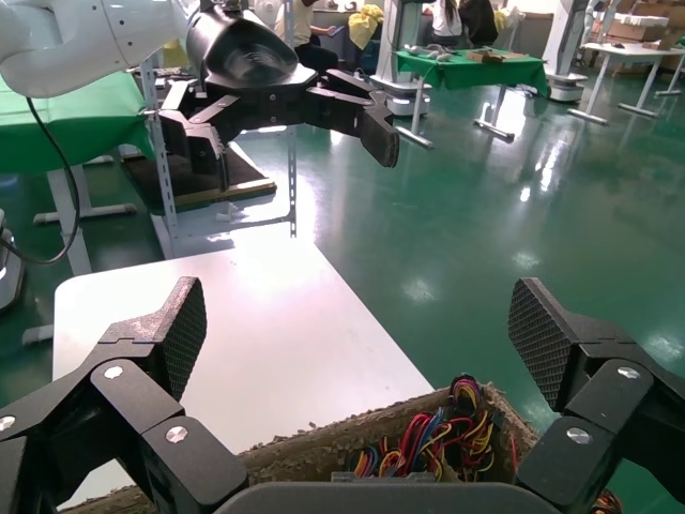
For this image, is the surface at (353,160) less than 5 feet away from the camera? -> no
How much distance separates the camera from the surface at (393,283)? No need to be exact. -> 7 feet
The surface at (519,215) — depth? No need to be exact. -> 9 feet
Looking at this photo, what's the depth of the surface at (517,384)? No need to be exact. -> 5 feet
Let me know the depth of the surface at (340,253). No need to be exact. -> 8 feet
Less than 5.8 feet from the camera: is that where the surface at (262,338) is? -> yes
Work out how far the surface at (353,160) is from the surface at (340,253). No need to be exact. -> 4 feet
